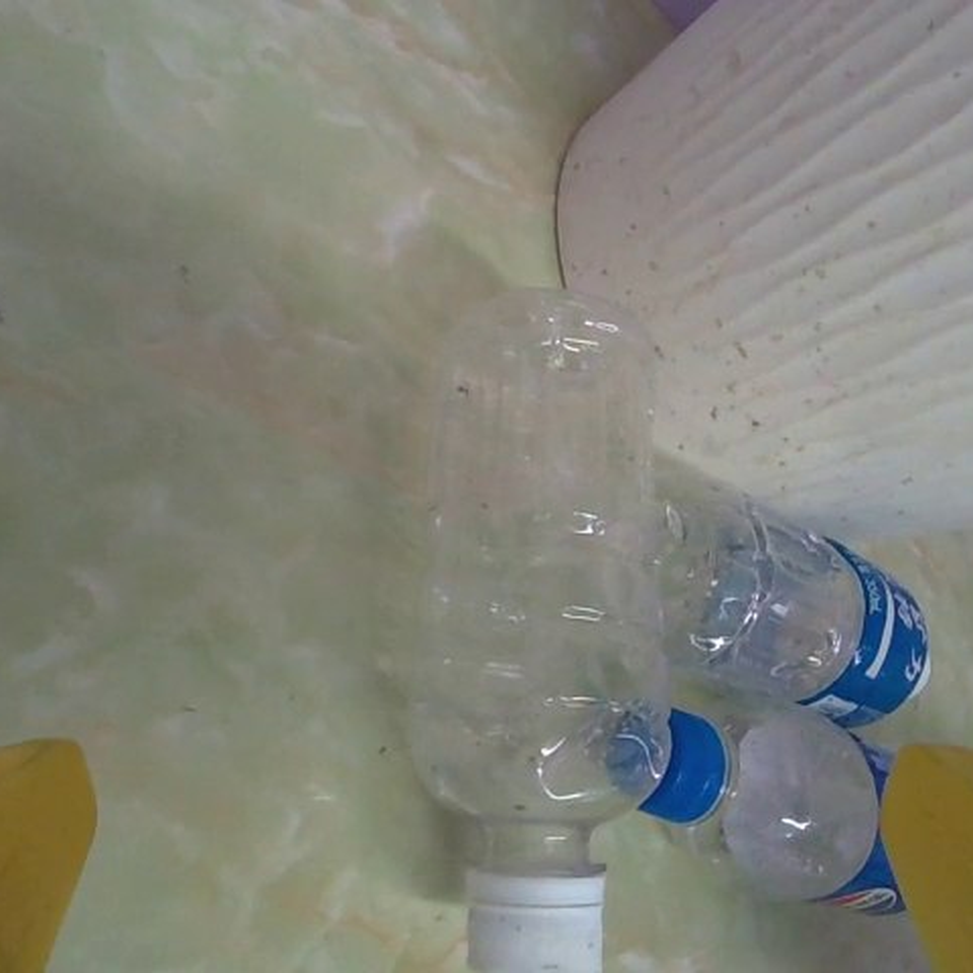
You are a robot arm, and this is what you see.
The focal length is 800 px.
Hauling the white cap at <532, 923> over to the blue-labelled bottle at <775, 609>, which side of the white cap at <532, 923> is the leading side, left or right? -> right
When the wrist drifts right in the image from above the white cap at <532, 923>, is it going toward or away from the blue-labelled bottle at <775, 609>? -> toward
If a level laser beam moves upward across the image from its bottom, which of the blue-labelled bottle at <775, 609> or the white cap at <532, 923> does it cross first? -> the white cap
